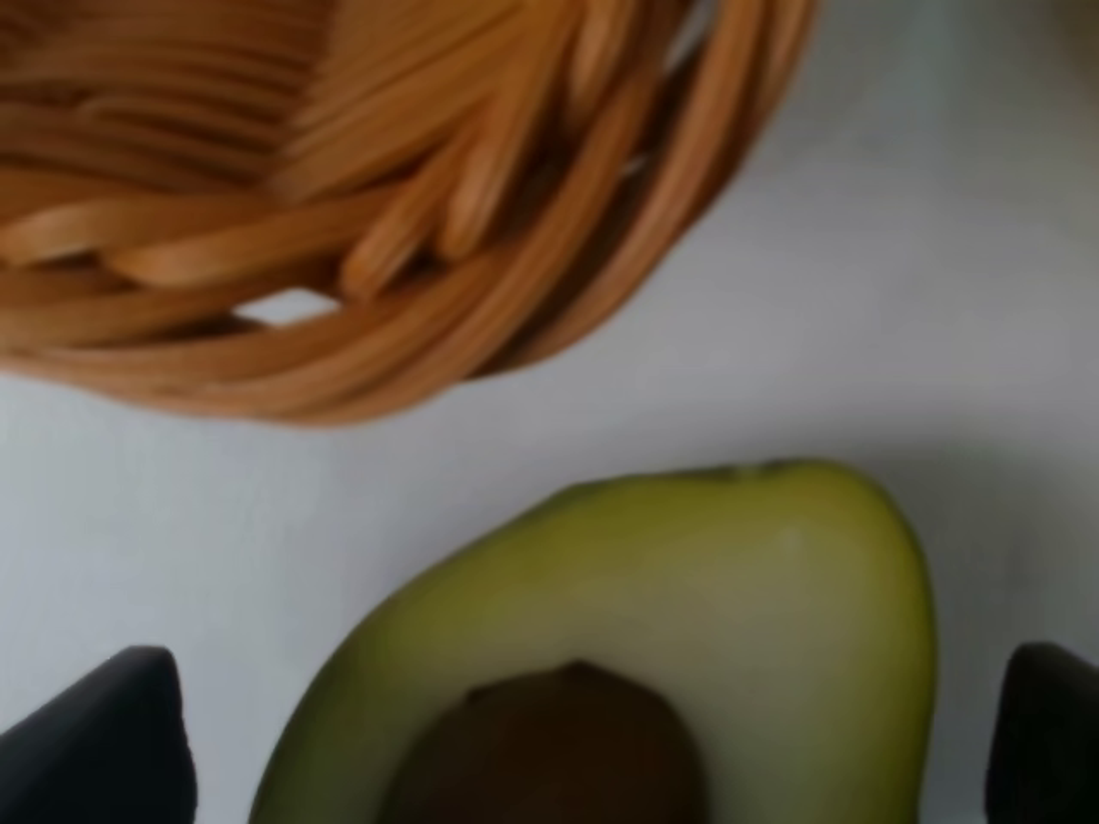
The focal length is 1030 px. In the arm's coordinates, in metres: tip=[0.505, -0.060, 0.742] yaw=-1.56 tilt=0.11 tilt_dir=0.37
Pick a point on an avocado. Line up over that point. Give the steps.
Avocado: at (687, 636)
Where the gripper would land: (588, 685)
Error right in the image ≈ 0.011 m
Error up in the image ≈ 0.007 m
Image right, in the arm's axes = (cos(yaw), sin(yaw)) = (cos(-1.56), sin(-1.56)) = (0.011, -1.000)
Image up, in the arm's axes = (-sin(yaw), cos(yaw)) = (1.000, 0.011)
Move = error right · image right + error up · image up = 0.011 · (0.011, -1.000) + 0.007 · (1.000, 0.011) = (0.007, -0.011) m
Goal = tip + move = (0.505, -0.060) + (0.007, -0.011) = (0.512, -0.071) m
Distance to move = √(0.007² + (-0.011)²) = 0.013 m
Lined up before moving (within 0.02 m)? 0.013 < 0.02, so yes
